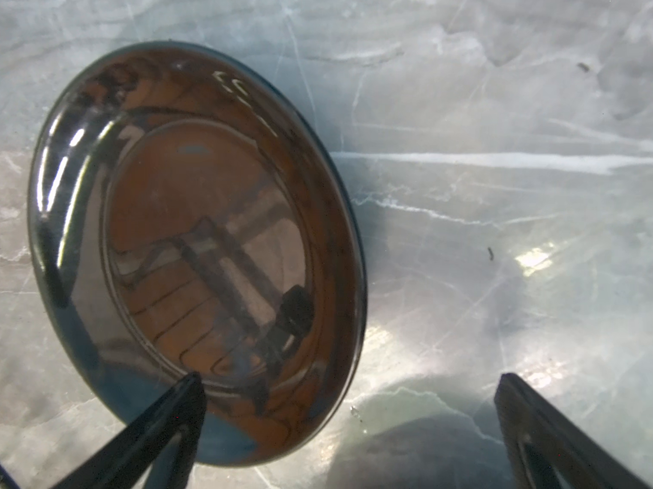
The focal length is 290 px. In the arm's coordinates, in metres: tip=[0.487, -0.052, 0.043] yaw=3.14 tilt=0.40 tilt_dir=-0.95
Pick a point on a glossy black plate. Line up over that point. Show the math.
Glossy black plate: pixel (201, 251)
Where the gripper would land: (367, 342)
Offset right in the picture ≈ -0.071 m
Offset up in the picture ≈ 0.035 m
Picture right, in the arm's axes = (cos(yaw), sin(yaw)) = (cos(3.14), sin(3.14)) = (-1.000, 0.002)
Picture up, in the arm's axes = (-sin(yaw), cos(yaw)) = (-0.002, -1.000)
Move = offset right × picture right + offset up × picture up = -0.071 × (-1.000, 0.002) + 0.035 × (-0.002, -1.000) = (0.071, -0.035) m
New position = tip + move = (0.487, -0.052) + (0.071, -0.035) = (0.558, -0.087) m
Distance to move = √(0.071² + (-0.035)²) = 0.079 m
Lined up before the move (within 0.02 m)? 0.079 ≥ 0.02, so no
